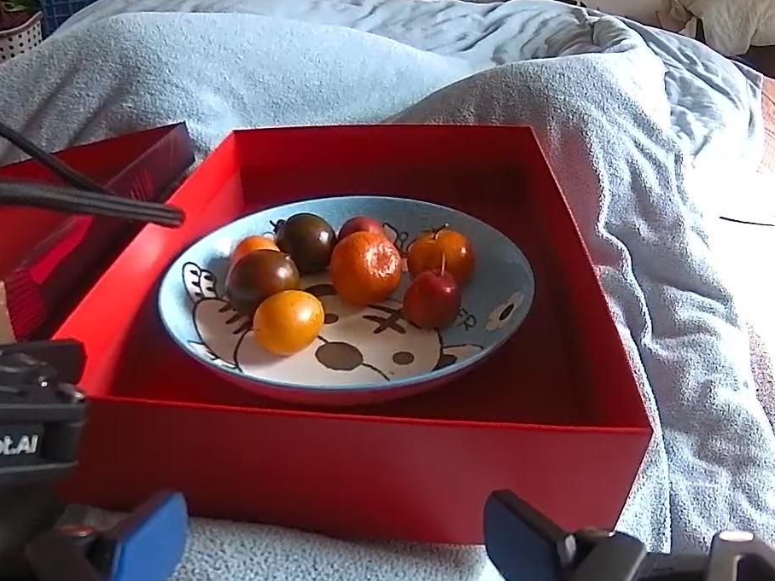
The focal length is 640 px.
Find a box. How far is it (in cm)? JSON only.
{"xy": [336, 482], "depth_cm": 22.7}
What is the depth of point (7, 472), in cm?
14.7
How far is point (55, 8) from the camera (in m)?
1.690
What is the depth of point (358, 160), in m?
0.487
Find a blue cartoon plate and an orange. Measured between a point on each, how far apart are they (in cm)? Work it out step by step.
Blue cartoon plate: pixel (370, 355), depth: about 33.3 cm
Orange: pixel (365, 262), depth: about 35.7 cm
Gap in the image plane: about 5.2 cm
Depth gap = 35.7 - 33.3 = 2.4 cm
Straight-line distance = sqrt(gap in the image plane^2 + depth gap^2) = sqrt(5.2^2 + 2.4^2) = 5.7 cm
